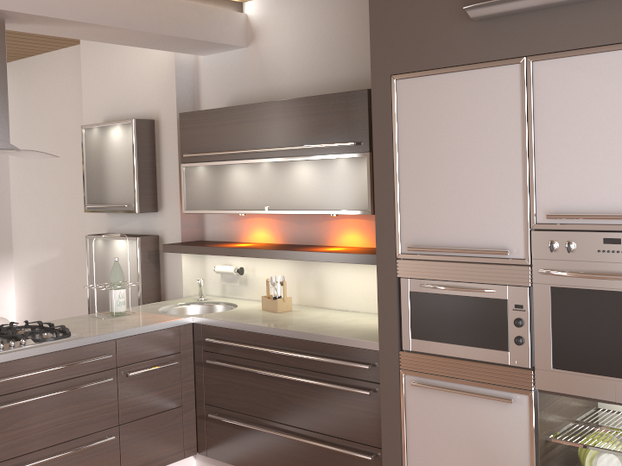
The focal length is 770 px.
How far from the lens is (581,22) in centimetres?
262

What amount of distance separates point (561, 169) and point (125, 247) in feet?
10.1

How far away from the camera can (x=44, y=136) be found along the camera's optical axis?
20.1ft

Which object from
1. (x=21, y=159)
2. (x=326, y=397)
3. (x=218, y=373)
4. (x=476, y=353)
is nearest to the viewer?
(x=476, y=353)

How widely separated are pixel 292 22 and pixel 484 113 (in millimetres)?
1747

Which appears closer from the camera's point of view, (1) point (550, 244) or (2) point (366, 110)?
(1) point (550, 244)

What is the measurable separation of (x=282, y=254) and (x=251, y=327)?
17.0 inches

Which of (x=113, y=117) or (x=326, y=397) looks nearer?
(x=326, y=397)

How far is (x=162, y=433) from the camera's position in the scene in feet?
13.2

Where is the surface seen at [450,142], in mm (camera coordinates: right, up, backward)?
(550, 356, -3007)

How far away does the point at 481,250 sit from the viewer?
292 cm

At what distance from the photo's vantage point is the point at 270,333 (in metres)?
3.79

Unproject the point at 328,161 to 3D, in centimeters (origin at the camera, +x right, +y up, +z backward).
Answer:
(9, 35, -379)

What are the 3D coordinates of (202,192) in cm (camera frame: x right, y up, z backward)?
(-63, 24, -443)

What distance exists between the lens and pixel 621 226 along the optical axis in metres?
2.59

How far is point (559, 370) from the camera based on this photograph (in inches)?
109

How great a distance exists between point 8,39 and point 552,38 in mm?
4130

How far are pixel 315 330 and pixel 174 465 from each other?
1217mm

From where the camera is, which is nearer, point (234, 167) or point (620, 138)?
point (620, 138)

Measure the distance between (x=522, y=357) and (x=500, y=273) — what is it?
0.32 meters

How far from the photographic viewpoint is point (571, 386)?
2.75 meters

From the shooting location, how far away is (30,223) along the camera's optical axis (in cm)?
634

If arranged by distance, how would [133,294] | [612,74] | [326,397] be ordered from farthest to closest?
[133,294] > [326,397] > [612,74]
